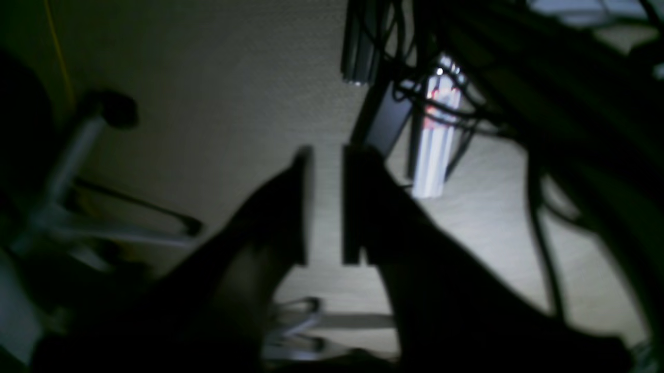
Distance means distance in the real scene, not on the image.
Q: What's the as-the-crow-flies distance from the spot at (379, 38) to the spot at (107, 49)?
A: That's roughly 58.5 cm.
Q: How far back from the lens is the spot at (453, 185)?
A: 74.2 cm from the camera.
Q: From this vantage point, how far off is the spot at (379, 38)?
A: Around 51.5 cm.
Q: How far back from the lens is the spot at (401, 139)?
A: 67.8 cm from the camera.
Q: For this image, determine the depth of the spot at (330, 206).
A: That's 81.7 cm.
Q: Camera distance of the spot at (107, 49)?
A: Roughly 60.3 cm from the viewpoint.
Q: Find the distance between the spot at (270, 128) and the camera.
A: About 68.1 cm from the camera.
